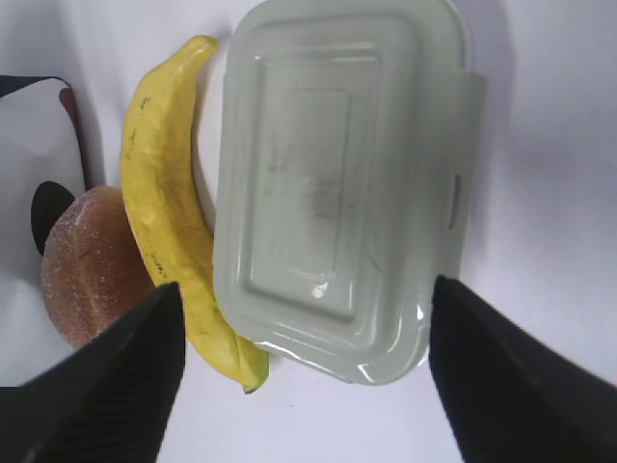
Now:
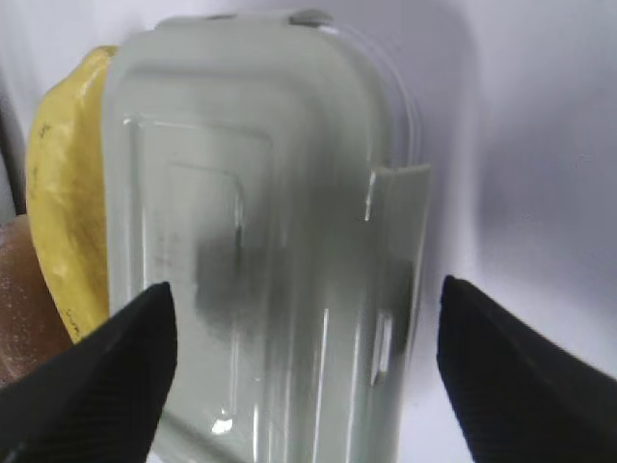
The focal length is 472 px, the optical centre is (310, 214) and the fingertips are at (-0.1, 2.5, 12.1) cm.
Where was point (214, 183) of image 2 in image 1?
[328, 99]
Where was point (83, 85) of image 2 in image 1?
[181, 66]
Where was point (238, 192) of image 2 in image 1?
[348, 102]
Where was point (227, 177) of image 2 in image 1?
[341, 92]
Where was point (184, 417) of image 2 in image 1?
[284, 291]
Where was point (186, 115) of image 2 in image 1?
[312, 47]
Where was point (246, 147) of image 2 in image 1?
[359, 65]
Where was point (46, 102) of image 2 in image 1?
[147, 79]
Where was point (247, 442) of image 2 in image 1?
[344, 295]
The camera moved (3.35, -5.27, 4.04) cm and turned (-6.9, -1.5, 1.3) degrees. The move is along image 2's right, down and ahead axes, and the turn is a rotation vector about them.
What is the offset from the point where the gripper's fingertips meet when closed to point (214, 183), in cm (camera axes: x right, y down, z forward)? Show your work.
Same point in image 1: (328, 99)
Lens distortion: small
Without the rotation = (328, 99) rotated by (6.9, 1.5, -1.3) degrees = (338, 36)
Parallax in y = 36 - 183 = -147 px
Pixels from centre = 36 - 214 = -178 px
Depth = (focal length * move down - pixels from centre * move ahead) / parallax = (472 * (-5.27) - (-178) * 4.04) / (-147) = (-2487.44 - (-719.12)) / (-147) = -1768.32 / (-147) = 12.0 cm
Right of the camera = (x - centre x) * depth / focal length = (214 - 310) * 12.0 / 472 = -2.4 cm
Down from the camera = (y - centre y) * depth / focal length = (183 - 214) * 12.0 / 472 = -0.8 cm
Offset = (right, down, depth) - fingertips = (-2.4, -0.8, 12.0) - (-0.1, 2.5, 12.1) = (-2.3, -3.3, -0.1) cm
Between the fingers? no
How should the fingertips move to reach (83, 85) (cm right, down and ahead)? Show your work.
Same point in image 1: (181, 66)
Lens distortion: small
Without the rotation = (181, 66) rotated by (6.9, 1.5, -1.3) degrees = (184, 5)
Parallax in x = 184 - 83 = 101 px
Pixels from centre = 184 - 310 = -126 px
Depth = (focal length * move right - pixels from centre * move ahead) / parallax = (472 * 3.35 - (-126) * 4.04) / 101 = (1581.2 - (-509.04)) / 101 = 2090.24 / 101 = 20.7 cm
Right of the camera = (x - centre x) * depth / focal length = (83 - 310) * 20.7 / 472 = -10.0 cm
Down from the camera = (y - centre y) * depth / focal length = (85 - 214) * 20.7 / 472 = -5.7 cm
Offset = (right, down, depth) - fingertips = (-10.0, -5.7, 20.7) - (-0.1, 2.5, 12.1) = (-9.9, -8.2, 8.6) cm
Between the fingers? no
